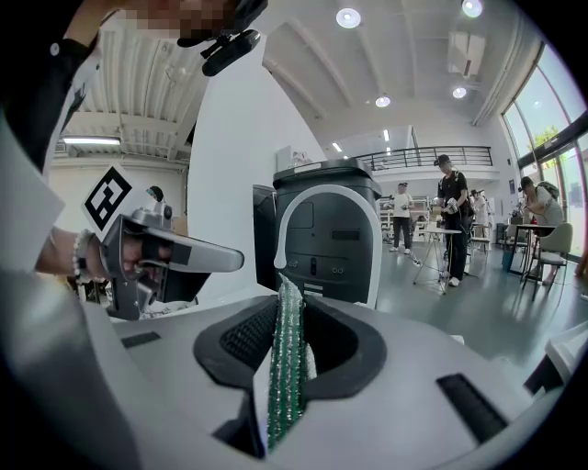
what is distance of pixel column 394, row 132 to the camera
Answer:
It's 3.92 meters away.
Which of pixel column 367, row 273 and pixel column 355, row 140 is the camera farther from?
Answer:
pixel column 355, row 140
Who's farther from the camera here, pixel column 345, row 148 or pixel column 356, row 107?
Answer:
It's pixel column 345, row 148.
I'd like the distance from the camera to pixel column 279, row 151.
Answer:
Looks like 1.95 meters.
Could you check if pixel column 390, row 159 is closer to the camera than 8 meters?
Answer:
yes
